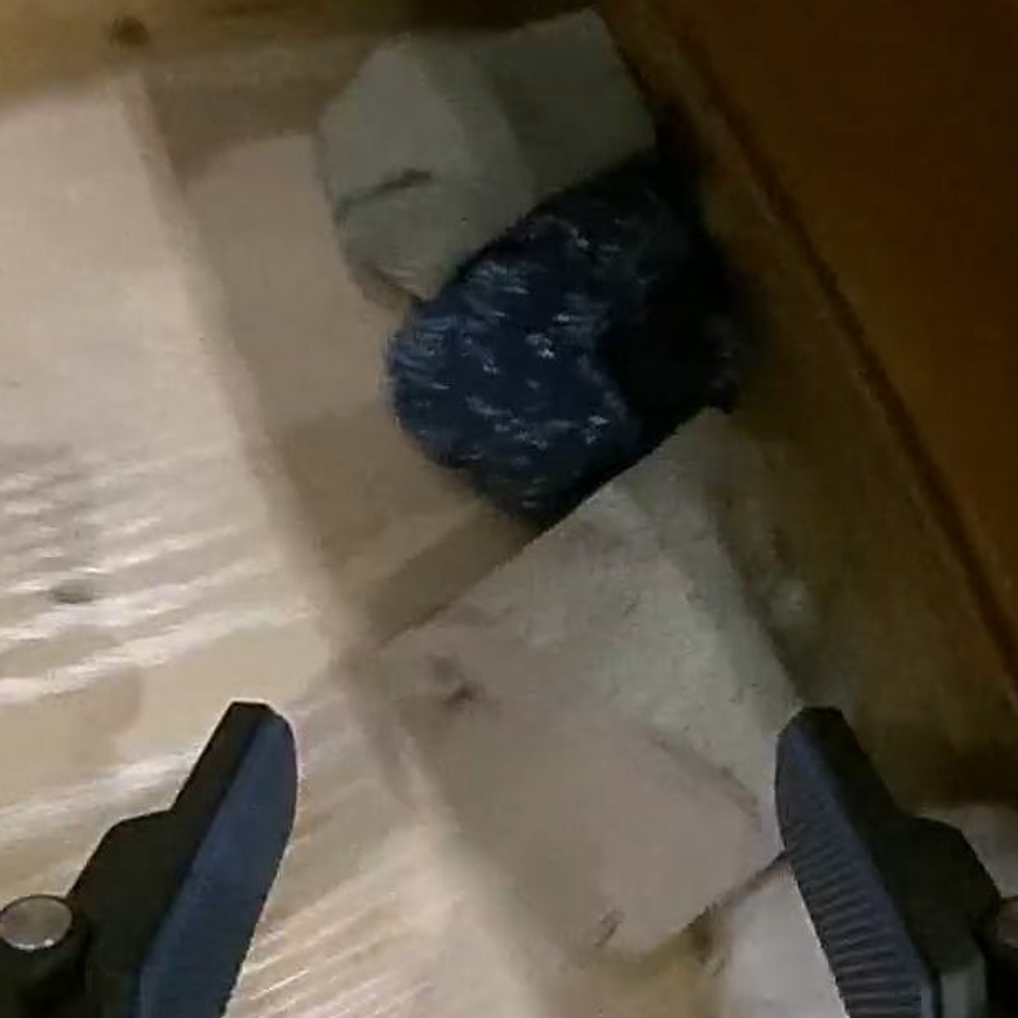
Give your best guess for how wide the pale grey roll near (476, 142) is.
I'd say 0.087m.
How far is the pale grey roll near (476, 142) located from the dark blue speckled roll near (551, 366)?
My estimate is 0.059m.
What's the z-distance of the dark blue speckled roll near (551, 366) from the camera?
About 0.236m.
